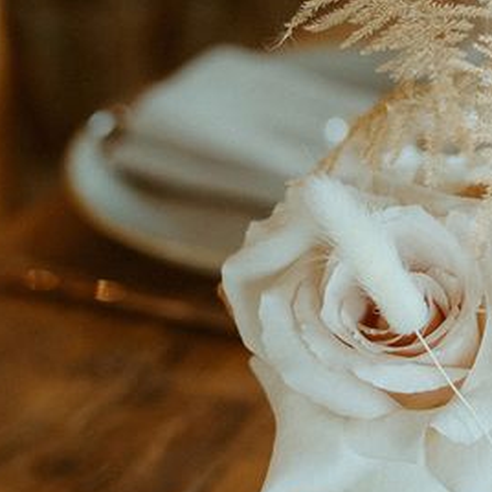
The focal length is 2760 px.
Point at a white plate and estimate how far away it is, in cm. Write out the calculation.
Location: (175, 210)
Opposite edges: (94, 228), (380, 78)
Size in the image = √((380 − 94)² + (228 − 78)²) = 323 px
Actual size ≈ 17.9 cm
Depth = focal length × actual size ÷ size in the image = 2760 × 17.9 ÷ 323 = 153.0 cm
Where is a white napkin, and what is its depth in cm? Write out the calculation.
Location: (241, 123)
Opposite edges: (111, 158), (379, 85)
Size in the image = √((379 − 111)² + (158 − 85)²) = 278 px
Actual size ≈ 15.5 cm
Depth = focal length × actual size ÷ size in the image = 2760 × 15.5 ÷ 278 = 153.9 cm
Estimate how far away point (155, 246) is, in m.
1.492
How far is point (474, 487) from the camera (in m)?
1.022
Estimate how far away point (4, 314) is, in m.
1.493
